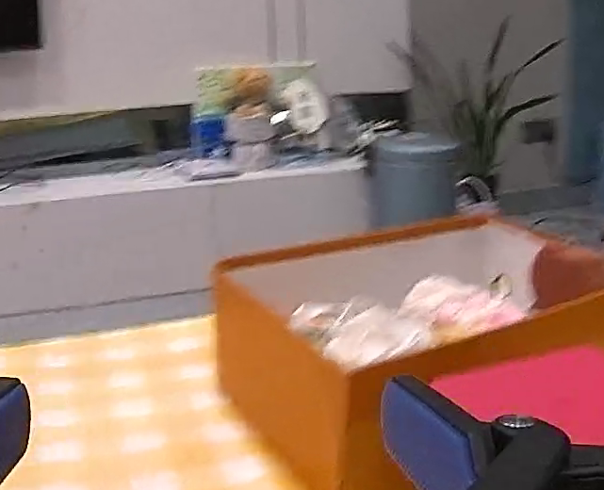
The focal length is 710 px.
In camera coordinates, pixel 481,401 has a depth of 1.1ft.
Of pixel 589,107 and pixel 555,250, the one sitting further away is pixel 589,107.
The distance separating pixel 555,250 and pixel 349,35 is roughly 5.6ft.
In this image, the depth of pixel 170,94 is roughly 6.5ft.
